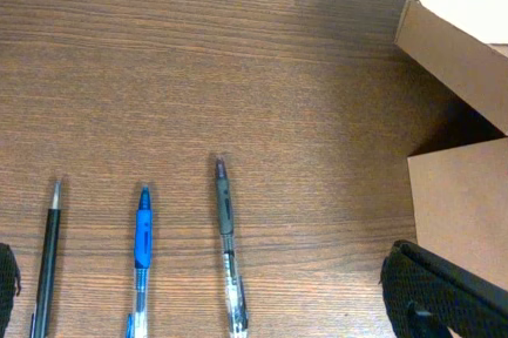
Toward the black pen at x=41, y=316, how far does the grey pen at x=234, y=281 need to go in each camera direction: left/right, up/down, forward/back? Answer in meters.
Left 0.134 m, down 0.018 m, back 0.017 m.
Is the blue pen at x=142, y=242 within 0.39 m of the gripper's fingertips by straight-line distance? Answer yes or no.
Yes.
